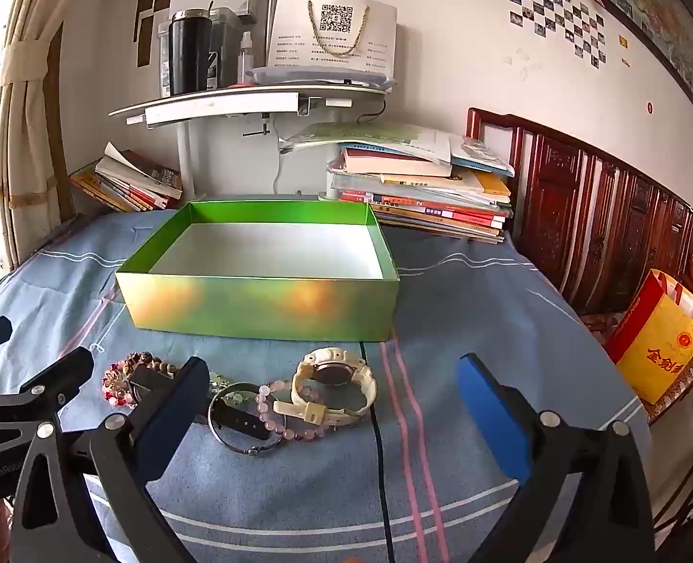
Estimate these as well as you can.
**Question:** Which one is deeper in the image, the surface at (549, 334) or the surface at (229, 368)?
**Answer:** surface at (549, 334)

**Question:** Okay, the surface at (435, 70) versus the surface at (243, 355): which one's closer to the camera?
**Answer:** surface at (243, 355)

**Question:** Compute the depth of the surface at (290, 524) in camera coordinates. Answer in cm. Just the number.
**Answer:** 14.2

